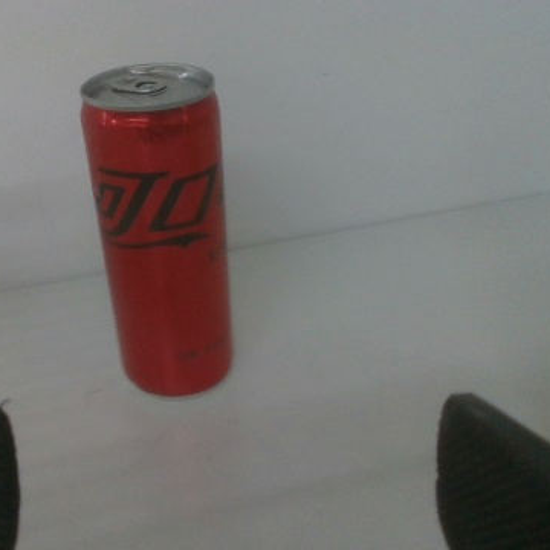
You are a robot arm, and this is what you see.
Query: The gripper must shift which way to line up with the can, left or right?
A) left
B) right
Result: A
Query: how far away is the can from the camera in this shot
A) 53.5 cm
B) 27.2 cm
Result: B
